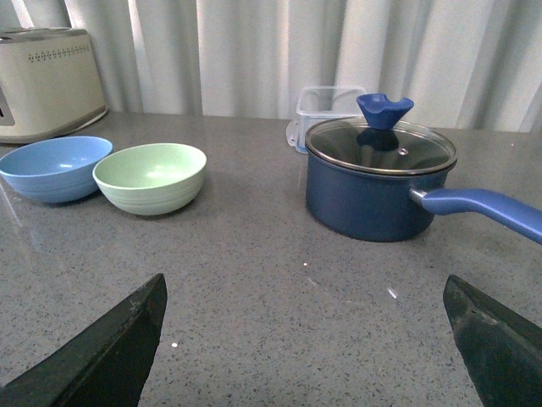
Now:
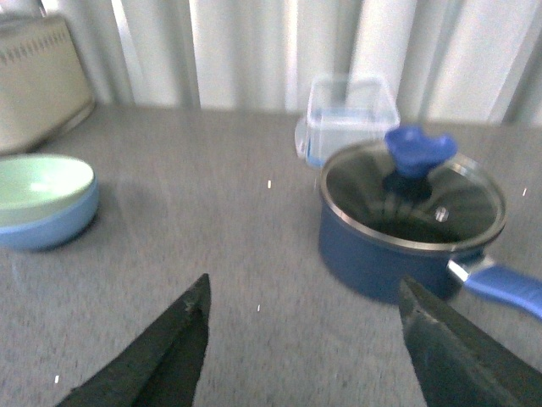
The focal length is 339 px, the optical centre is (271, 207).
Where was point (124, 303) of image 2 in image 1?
[134, 238]
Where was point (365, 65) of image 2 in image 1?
[348, 79]
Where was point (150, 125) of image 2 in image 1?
[157, 126]
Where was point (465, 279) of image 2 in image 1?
[423, 196]
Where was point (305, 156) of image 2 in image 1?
[295, 146]
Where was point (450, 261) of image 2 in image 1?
[413, 188]
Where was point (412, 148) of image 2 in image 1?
[379, 105]
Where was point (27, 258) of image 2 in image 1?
[47, 210]
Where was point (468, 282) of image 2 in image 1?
[426, 197]
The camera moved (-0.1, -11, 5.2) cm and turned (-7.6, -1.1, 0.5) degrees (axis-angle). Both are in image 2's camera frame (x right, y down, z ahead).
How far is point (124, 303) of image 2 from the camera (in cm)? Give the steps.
Match in image 1: (134, 238)
Lens distortion: small
With the camera's turn undone = (134, 238) rotated by (7.6, 1.1, -0.5) degrees = (142, 194)
Disparity in y = 194 − 303 = -109 px
Pixels from centre = 194 − 207 = -13 px
Depth = (focal length × move down − pixels from centre × move ahead) ÷ disparity = (339 × (-11) − (-13) × 5.2) ÷ (-109) = (-3729 − (-67.6)) ÷ (-109) = -3661.4 ÷ (-109) = 33.6 cm
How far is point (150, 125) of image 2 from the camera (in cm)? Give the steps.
Match in image 1: (157, 126)
Lens distortion: small
With the camera's turn undone = (157, 126) rotated by (7.6, 1.1, -0.5) degrees = (159, 78)
Disparity in y = 78 − 125 = -47 px
Pixels from centre = 78 − 207 = -129 px
Depth = (focal length × move down − pixels from centre × move ahead) ÷ disparity = (339 × (-11) − (-129) × 5.2) ÷ (-47) = (-3729 − (-670.8)) ÷ (-47) = -3058.2 ÷ (-47) = 65.1 cm
